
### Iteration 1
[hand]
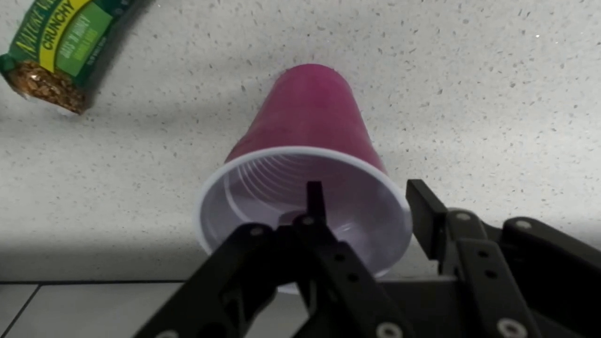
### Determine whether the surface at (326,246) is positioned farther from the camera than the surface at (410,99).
no

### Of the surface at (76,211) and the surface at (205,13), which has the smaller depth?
It's the surface at (205,13).

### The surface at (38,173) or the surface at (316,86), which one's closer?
Looks like the surface at (316,86).

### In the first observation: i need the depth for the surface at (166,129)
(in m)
That's 0.257 meters.


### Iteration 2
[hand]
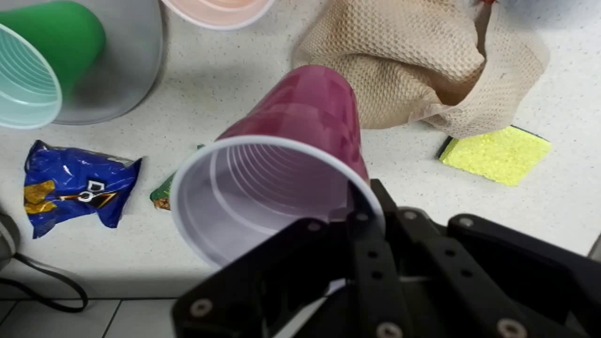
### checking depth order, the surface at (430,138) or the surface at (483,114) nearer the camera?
The surface at (483,114).

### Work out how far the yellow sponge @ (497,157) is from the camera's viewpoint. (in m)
About 0.419 meters from the camera.


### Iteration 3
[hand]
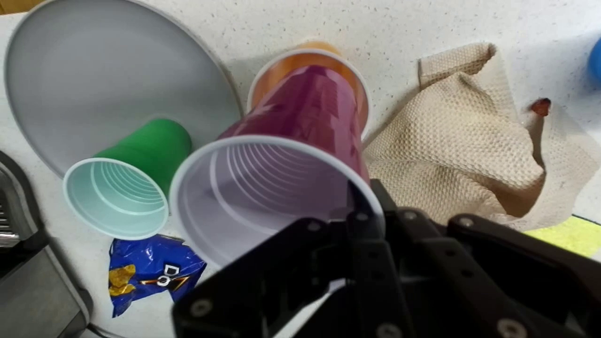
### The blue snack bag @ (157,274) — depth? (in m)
The blue snack bag @ (157,274) sits about 0.474 meters away.

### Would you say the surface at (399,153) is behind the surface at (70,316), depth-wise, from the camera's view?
no

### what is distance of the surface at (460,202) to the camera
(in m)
0.356 meters.

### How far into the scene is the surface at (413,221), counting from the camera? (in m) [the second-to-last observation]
Maybe 0.124 meters.


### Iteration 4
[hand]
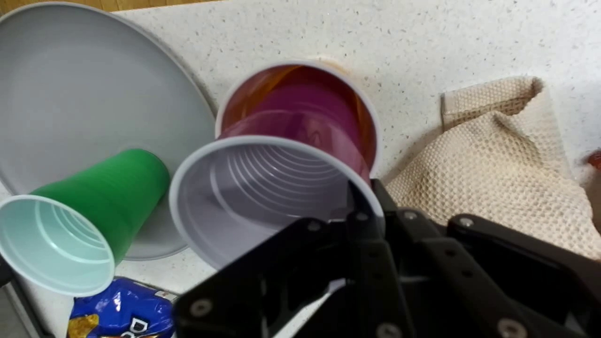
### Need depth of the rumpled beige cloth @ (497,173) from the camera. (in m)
The rumpled beige cloth @ (497,173) sits about 0.264 meters away.

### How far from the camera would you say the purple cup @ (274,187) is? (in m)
About 0.197 meters.

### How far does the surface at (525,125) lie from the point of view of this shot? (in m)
About 0.242 meters from the camera.

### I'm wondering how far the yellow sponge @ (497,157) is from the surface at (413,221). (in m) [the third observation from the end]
Straight line: 0.357 meters.


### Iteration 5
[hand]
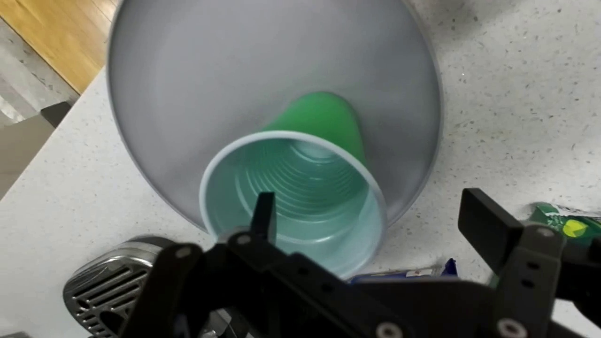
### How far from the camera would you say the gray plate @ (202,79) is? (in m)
Maybe 0.260 meters.

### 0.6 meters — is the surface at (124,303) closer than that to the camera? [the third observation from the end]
yes

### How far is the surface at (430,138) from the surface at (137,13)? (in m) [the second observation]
~0.347 meters

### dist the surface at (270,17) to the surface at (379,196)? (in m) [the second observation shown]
That's roughly 0.262 meters.

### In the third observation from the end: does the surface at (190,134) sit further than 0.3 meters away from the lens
yes

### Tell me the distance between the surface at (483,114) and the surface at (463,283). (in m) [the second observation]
Approximately 0.274 meters.

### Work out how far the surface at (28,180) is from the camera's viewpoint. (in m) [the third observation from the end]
0.449 meters.

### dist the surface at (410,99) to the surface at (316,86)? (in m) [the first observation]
0.085 meters or so.

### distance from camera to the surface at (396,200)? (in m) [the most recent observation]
Estimated at 0.275 meters.

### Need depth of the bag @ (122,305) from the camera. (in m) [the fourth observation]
Its depth is about 0.405 meters.

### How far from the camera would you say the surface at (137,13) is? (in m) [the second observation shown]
The surface at (137,13) sits about 0.338 meters away.

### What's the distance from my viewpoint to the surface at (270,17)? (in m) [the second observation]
0.342 meters.

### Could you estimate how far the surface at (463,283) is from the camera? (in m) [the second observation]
Close to 0.085 meters.

